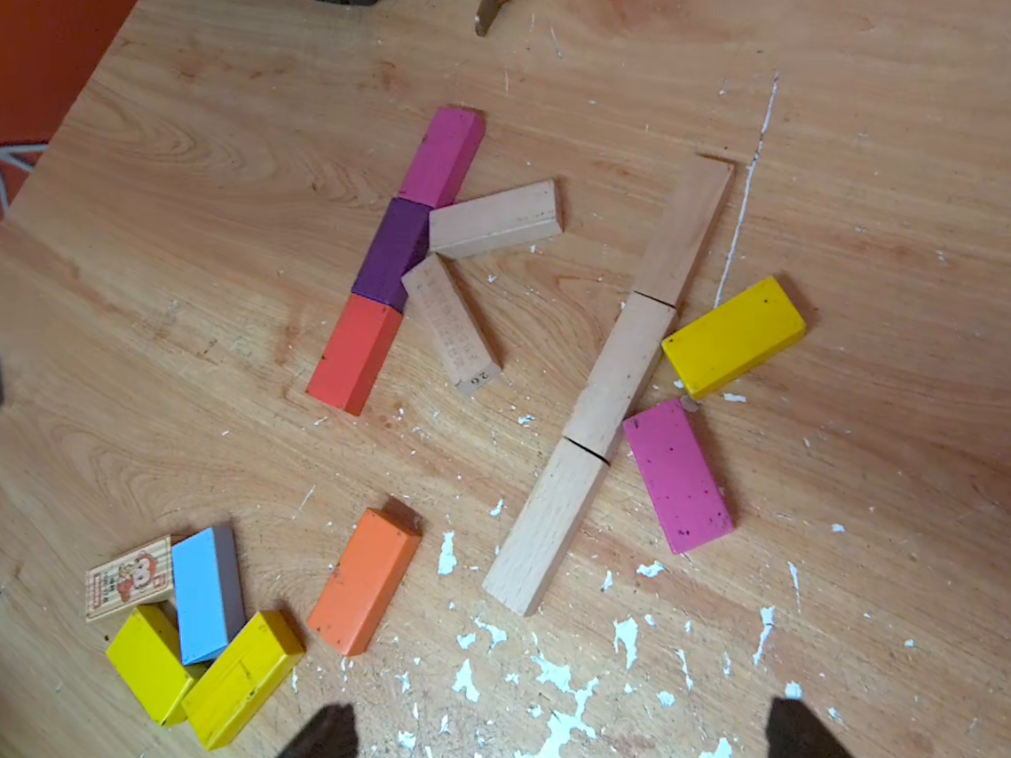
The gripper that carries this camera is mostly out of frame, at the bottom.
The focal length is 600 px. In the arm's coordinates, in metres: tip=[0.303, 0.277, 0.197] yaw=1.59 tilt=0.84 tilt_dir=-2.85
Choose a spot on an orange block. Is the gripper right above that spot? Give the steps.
Orange block: at (367, 580)
Spot straight below the gripper: (686, 662)
Offset right in the picture ≈ -0.153 m
Offset up in the picture ≈ 0.032 m
Picture right, in the arm's axes = (cos(yaw), sin(yaw)) = (cos(1.59), sin(1.59)) = (-0.019, 1.000)
Picture up, in the arm's axes = (-sin(yaw), cos(yaw)) = (-1.000, -0.019)
Move = offset right × picture right + offset up × picture up = -0.153 × (-0.019, 1.000) + 0.032 × (-1.000, -0.019) = (-0.029, -0.154) m
Goal = tip + move = (0.303, 0.277) + (-0.029, -0.154) = (0.274, 0.123) m
Distance to move = √((-0.029)² + (-0.154)²) = 0.157 m
Lined up (within 0.02 m)? 0.157 ≥ 0.02, so no
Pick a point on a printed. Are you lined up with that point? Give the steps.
Printed: at (127, 580)
Spot straight below the gripper: (686, 662)
Offset right in the picture ≈ -0.306 m
Offset up in the picture ≈ 0.033 m
Picture right, in the arm's axes = (cos(yaw), sin(yaw)) = (cos(1.59), sin(1.59)) = (-0.019, 1.000)
Picture up, in the arm's axes = (-sin(yaw), cos(yaw)) = (-1.000, -0.019)
Move = offset right × picture right + offset up × picture up = -0.306 × (-0.019, 1.000) + 0.033 × (-1.000, -0.019) = (-0.027, -0.307) m
Goal = tip + move = (0.303, 0.277) + (-0.027, -0.307) = (0.276, -0.030) m
Distance to move = √((-0.027)² + (-0.307)²) = 0.308 m
Lined up (within 0.02 m)? 0.308 ≥ 0.02, so no
